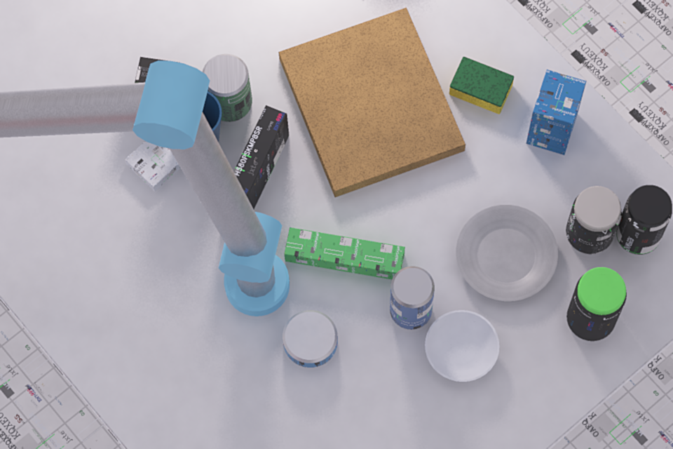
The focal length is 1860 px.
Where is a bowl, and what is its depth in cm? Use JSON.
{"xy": [462, 346], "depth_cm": 288.1}
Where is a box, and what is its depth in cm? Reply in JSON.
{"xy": [153, 164], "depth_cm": 297.1}
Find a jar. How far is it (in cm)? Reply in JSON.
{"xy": [596, 304], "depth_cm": 274.8}
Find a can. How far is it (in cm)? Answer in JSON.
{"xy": [230, 85], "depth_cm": 291.9}
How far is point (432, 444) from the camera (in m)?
2.834
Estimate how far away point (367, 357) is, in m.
2.881
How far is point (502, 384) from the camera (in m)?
2.864
